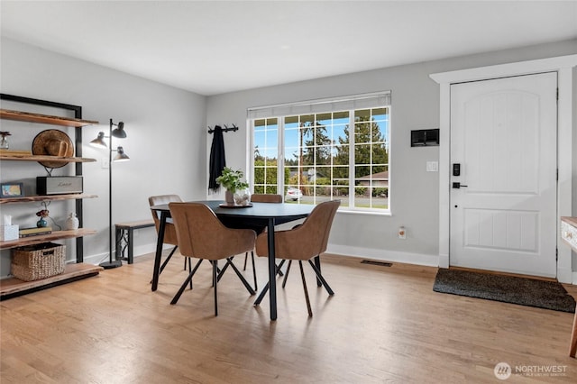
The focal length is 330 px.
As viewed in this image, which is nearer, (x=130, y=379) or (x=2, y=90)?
(x=130, y=379)

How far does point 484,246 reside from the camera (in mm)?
3701

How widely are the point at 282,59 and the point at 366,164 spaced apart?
168 cm

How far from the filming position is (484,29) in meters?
3.05

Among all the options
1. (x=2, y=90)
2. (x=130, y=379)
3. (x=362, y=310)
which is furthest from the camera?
(x=2, y=90)

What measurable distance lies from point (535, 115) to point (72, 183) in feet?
15.9

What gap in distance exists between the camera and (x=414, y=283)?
327 cm

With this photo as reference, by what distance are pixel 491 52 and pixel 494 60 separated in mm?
94

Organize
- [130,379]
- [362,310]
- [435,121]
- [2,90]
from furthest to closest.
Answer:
[435,121]
[2,90]
[362,310]
[130,379]

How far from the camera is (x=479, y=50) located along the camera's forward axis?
3.57 metres

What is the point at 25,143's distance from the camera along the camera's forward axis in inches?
133

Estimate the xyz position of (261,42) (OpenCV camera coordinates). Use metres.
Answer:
(-0.28, -1.49, 3.35)

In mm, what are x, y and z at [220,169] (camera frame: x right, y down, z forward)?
(-1087, -353, 5344)

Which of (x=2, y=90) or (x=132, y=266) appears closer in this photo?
(x=2, y=90)

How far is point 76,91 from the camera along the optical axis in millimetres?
3791

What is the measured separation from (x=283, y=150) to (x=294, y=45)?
5.95 ft

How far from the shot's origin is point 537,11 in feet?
8.91

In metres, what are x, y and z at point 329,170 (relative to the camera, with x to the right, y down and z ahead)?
(0.57, -0.29, 4.62)

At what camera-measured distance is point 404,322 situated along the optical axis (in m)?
2.39

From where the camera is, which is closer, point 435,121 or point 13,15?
point 13,15

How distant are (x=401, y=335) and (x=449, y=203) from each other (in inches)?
84.7

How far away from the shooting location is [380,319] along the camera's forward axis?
2443mm

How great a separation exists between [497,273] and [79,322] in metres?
3.90
